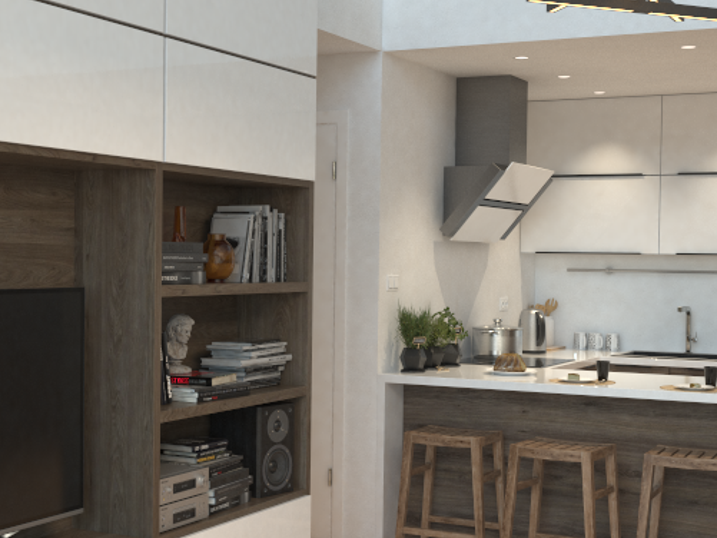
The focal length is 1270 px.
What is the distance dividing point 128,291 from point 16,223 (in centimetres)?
40

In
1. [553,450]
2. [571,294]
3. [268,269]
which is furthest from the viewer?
[571,294]

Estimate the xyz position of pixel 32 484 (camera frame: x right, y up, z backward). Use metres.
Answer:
(-0.95, -0.63, -3.66)

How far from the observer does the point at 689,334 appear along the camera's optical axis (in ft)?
25.4

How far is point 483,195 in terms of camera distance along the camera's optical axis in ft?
21.7

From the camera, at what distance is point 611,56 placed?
6207 mm

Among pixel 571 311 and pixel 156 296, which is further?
pixel 571 311

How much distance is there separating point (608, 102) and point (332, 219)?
2.36m

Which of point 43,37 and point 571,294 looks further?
point 571,294

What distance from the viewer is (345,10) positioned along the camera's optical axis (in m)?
5.76

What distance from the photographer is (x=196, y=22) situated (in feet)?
13.3

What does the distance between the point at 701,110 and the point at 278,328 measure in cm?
371

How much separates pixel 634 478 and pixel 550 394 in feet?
1.78

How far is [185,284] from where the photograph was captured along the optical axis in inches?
163

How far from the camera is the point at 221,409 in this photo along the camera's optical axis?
4246 millimetres

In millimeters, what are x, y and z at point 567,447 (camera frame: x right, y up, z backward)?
(919, -784, -5594)

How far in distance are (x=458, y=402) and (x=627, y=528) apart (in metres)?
0.99

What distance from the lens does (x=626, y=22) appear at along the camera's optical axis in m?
5.60

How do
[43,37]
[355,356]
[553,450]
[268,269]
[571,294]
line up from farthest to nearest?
1. [571,294]
2. [355,356]
3. [553,450]
4. [268,269]
5. [43,37]

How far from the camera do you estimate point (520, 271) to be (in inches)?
316

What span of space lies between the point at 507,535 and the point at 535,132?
316 centimetres

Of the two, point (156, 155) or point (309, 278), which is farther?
point (309, 278)

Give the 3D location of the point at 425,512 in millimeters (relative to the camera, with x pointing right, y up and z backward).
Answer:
(328, -1192, -6183)
